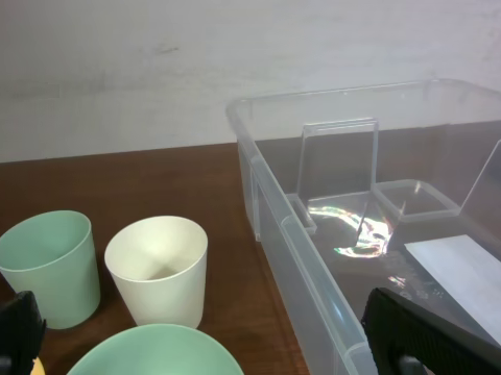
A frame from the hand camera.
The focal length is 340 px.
how far from the green cup at <57, 274> are the gripper tips right now
=> About 7.8 inches
